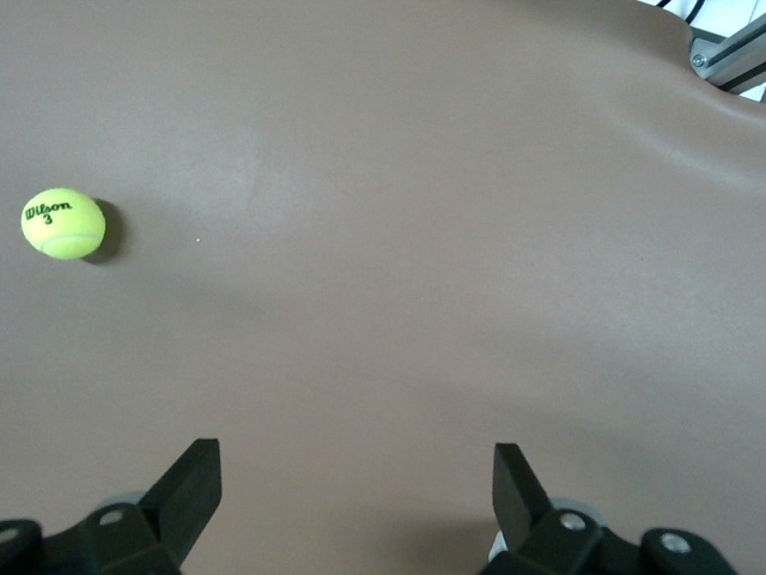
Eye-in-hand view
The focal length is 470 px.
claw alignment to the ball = 292mm left, then 104mm up
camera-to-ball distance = 428mm
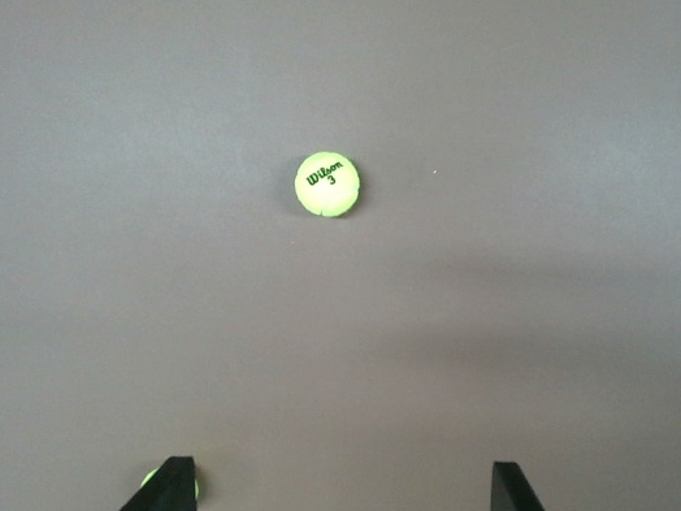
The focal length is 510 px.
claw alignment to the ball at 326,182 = 41mm left, then 151mm up
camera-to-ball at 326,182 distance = 518mm
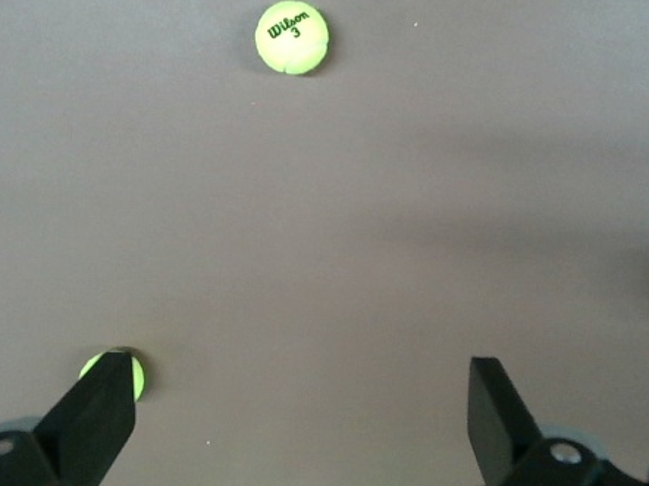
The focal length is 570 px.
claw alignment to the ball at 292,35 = 31mm left, then 155mm up
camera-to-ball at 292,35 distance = 515mm
